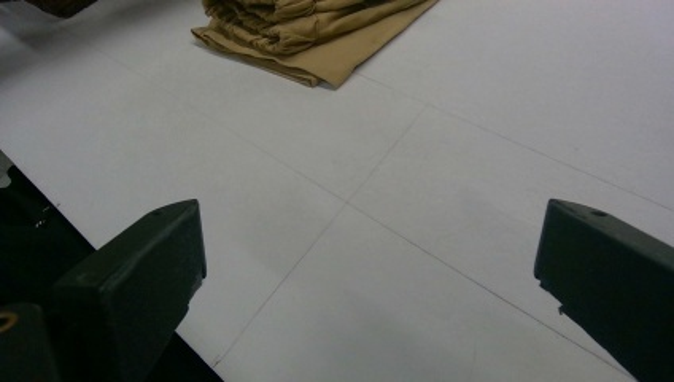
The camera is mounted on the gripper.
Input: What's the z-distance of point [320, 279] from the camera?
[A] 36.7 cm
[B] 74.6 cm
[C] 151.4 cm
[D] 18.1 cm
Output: D
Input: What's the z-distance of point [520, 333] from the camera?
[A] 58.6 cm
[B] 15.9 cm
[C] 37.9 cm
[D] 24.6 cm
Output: B
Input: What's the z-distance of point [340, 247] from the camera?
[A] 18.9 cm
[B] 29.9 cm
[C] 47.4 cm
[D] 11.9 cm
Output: A
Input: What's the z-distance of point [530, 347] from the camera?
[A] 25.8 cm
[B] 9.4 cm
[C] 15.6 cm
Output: C
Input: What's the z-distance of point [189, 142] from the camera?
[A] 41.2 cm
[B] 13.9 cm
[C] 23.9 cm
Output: C
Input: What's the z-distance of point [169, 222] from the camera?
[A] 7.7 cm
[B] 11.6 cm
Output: A
